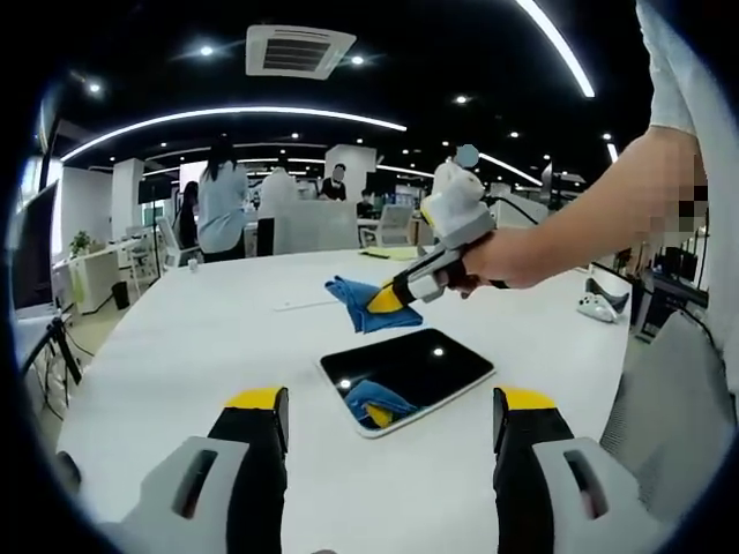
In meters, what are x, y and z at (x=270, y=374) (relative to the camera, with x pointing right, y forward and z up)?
(-0.165, 0.305, -0.133)

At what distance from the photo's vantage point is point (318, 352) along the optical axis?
1.228 ft

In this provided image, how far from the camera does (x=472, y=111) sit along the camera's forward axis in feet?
10.781

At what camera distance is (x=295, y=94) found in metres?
2.873

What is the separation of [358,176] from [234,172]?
4495 millimetres

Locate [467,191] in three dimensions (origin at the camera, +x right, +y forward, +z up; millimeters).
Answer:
(84, 231, 94)

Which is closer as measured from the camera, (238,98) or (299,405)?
(299,405)

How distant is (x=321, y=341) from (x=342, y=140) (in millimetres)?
6142

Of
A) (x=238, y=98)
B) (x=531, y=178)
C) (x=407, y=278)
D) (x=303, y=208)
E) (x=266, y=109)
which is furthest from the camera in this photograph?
(x=531, y=178)

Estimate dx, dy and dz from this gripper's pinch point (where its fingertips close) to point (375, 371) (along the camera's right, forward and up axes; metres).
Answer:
(-0.012, 0.209, -0.077)

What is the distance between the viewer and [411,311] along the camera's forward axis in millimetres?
302

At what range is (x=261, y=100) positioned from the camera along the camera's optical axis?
2853mm

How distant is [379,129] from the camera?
5080 mm

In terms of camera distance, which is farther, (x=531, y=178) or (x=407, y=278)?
(x=531, y=178)

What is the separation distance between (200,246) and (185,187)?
2.435ft

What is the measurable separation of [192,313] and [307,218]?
86.1cm

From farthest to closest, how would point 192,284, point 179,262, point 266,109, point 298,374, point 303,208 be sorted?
point 266,109 > point 179,262 > point 303,208 > point 192,284 > point 298,374

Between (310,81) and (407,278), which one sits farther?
(310,81)

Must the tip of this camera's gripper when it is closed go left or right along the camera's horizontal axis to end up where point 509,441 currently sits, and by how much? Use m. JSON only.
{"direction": "right", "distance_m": 0.045}

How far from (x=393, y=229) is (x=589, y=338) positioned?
2.686 meters

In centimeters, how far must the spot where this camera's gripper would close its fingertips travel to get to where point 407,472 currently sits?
14.6

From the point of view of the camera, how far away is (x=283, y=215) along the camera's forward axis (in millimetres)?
1138

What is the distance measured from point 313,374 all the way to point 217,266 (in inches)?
31.92

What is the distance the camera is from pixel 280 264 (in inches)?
34.74

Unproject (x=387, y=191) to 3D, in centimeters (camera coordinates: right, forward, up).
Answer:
(3.0, 460.1, 178.7)

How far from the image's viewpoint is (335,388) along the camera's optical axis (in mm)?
290

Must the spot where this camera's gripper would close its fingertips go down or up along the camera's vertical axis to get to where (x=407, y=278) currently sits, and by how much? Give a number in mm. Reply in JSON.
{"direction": "up", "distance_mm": 54}
